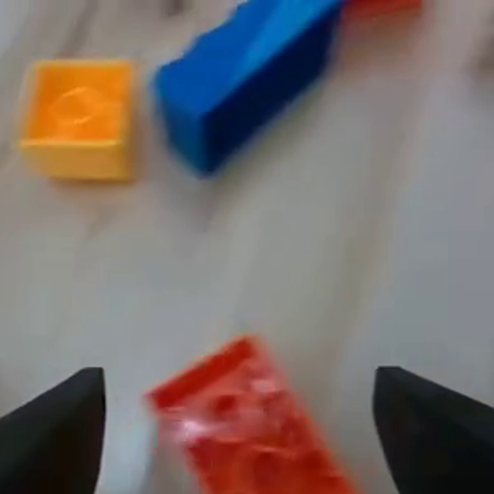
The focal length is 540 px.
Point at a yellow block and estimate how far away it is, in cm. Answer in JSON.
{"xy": [76, 125], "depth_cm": 16.5}
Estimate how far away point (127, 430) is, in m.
0.155
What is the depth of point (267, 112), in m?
0.181
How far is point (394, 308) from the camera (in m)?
0.162
